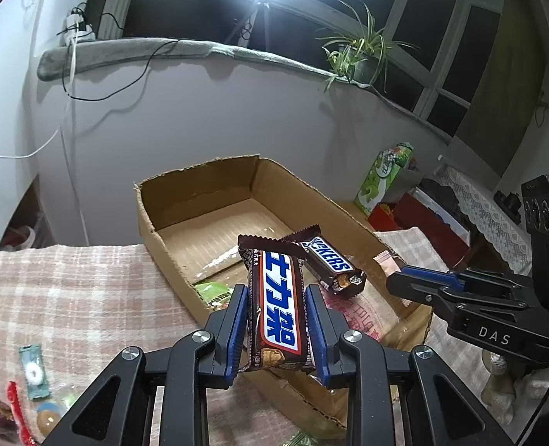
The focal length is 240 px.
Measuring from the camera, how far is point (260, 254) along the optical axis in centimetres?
12.4

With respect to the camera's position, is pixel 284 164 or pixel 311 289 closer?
pixel 311 289

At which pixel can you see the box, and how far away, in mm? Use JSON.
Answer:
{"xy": [147, 220], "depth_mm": 159}

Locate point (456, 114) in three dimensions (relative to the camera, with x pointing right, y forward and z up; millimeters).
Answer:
(1556, 1451, 955)

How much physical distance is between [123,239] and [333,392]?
0.732 meters

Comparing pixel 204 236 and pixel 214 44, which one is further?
pixel 214 44

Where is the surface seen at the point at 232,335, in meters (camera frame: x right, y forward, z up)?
(-0.016, 0.082, -0.042)

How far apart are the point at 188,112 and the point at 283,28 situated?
33.7 centimetres

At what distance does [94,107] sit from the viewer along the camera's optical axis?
38.4 cm

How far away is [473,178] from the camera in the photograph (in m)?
0.966

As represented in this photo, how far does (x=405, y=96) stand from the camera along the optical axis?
1.536 metres

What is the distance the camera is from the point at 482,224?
0.816m

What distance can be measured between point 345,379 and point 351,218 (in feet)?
0.641

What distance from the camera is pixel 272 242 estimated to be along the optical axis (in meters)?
0.137

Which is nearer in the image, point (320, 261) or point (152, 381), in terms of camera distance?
point (152, 381)

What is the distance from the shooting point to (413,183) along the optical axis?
81.7 cm

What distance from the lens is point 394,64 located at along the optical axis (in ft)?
4.251

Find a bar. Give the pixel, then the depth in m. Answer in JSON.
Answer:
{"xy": [277, 313], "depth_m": 0.103}

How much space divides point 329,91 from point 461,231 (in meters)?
0.703
